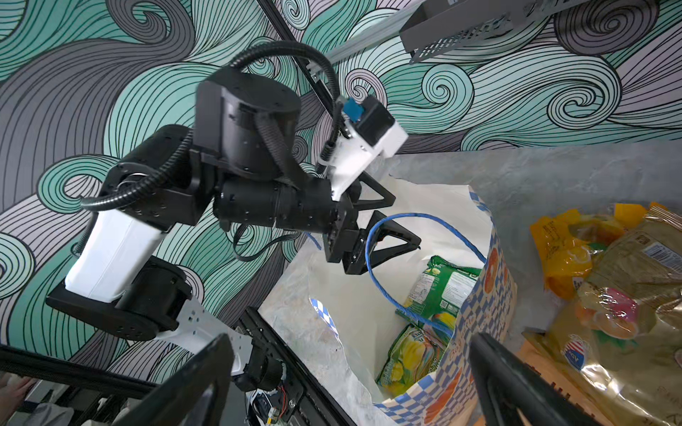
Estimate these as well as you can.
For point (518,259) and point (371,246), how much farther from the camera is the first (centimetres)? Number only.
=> 23
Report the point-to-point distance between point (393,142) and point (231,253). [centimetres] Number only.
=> 75
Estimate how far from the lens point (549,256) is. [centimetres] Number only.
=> 40
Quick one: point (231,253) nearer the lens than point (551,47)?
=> no
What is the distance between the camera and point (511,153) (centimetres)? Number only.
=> 64
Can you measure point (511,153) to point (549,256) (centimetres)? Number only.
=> 33
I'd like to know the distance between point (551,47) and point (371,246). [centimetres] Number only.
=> 56
